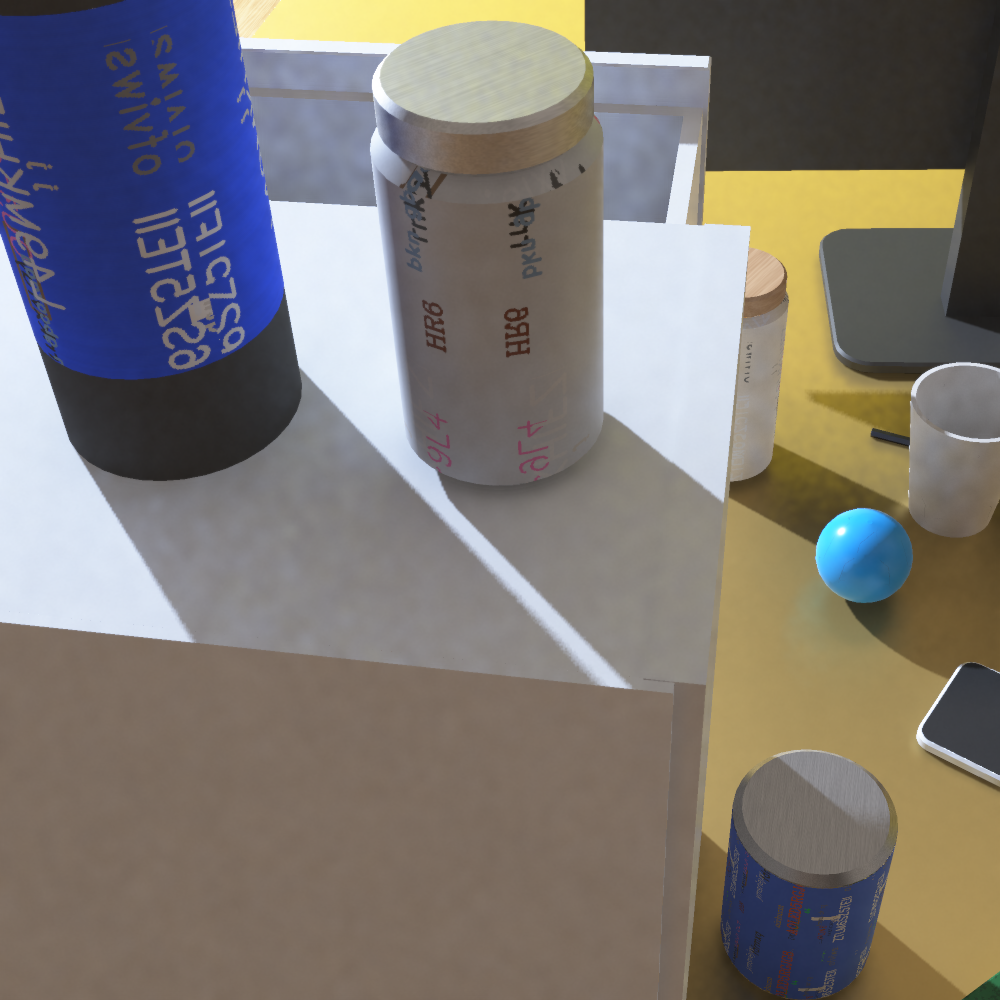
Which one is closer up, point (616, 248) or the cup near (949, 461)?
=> Point (616, 248).
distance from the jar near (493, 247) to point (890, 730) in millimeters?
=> 549mm.
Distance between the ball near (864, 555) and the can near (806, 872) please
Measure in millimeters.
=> 265mm.
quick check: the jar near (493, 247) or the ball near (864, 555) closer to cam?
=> The jar.
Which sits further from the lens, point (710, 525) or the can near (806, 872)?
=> The can near (806, 872).
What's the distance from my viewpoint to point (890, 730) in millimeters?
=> 845mm.
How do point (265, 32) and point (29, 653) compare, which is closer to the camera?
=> Point (29, 653).
